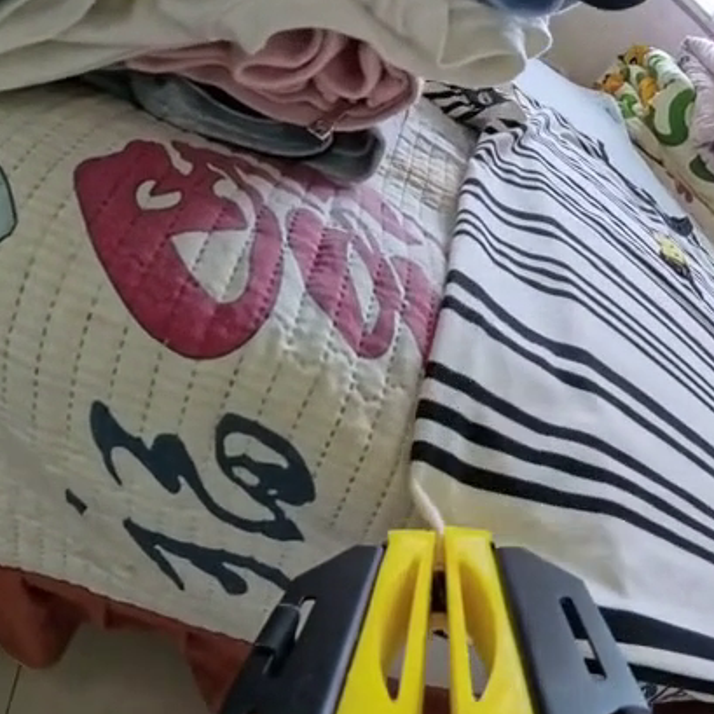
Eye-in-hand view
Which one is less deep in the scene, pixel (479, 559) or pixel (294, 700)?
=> Pixel (294, 700) is nearer the lens.
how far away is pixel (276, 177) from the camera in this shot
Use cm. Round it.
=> Pixel (276, 177) sits about 25 centimeters away.
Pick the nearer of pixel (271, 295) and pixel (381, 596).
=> Pixel (381, 596) is nearer the lens.
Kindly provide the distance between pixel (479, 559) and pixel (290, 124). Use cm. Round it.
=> approx 25 centimeters
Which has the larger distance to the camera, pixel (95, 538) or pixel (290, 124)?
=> Pixel (290, 124) sits farther back.
